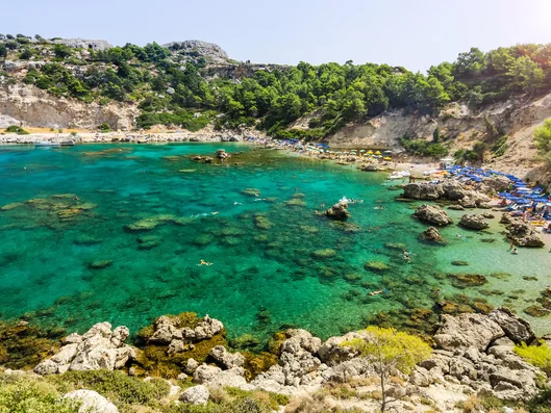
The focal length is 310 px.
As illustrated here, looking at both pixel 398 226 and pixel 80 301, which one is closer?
pixel 80 301

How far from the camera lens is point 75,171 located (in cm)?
6716

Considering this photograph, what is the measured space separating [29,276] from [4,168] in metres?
56.4

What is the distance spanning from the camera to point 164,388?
1503cm

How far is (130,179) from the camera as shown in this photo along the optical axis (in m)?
61.9

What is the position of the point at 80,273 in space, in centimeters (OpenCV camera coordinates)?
(-1753, 600, 2842)

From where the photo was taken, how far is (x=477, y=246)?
35069mm

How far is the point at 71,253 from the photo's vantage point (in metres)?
31.9

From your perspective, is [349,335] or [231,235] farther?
[231,235]

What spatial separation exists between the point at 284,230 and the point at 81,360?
2507 cm

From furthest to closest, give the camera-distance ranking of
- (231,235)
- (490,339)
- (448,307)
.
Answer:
(231,235) > (448,307) > (490,339)

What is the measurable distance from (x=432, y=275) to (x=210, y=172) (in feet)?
168

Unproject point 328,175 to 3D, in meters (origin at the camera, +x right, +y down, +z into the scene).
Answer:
(11.45, -6.72, 67.63)

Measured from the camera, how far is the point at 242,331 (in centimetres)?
2221

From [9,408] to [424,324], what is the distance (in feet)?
76.0

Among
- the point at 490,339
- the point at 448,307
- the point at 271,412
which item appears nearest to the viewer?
the point at 271,412

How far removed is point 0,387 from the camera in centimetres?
1032

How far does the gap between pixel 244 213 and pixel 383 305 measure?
24474mm

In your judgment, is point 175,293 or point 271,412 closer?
point 271,412

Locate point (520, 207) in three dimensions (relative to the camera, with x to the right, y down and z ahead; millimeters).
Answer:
(34703, 152, 44412)

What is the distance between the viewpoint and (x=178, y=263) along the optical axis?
30.7 meters

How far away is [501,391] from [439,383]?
8.90 feet

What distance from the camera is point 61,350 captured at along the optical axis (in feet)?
62.2
